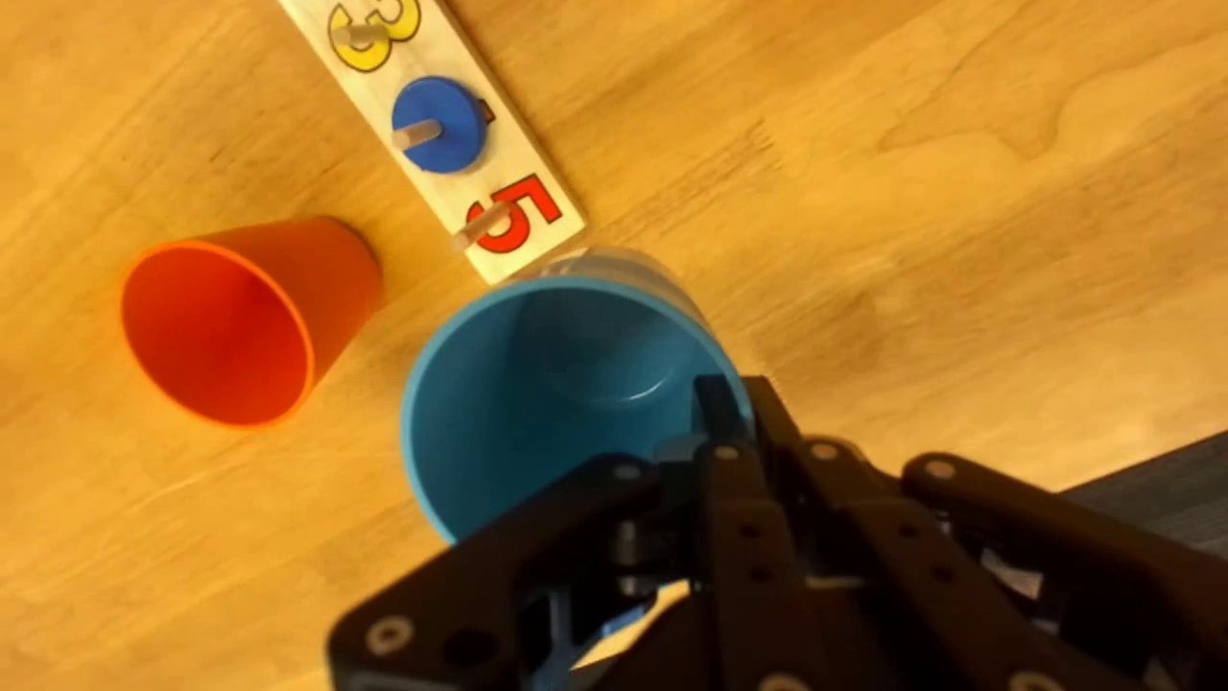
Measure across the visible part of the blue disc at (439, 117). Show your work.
True span: about 3.8 cm
Edge pixels: (439, 76), (439, 174)
Span in pixels = 174 - 76 = 98 px
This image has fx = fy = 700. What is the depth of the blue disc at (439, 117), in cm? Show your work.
Depth = focal length * true span / span in pixels = 700 * 3.8 / 98 = 27.1 cm
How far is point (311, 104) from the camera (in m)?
0.305
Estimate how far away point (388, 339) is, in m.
0.349
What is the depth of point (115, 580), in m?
0.454
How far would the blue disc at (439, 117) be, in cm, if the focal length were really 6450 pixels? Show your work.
Depth = focal length * true span / span in pixels = 6450 * 3.8 / 98 = 250.1 cm
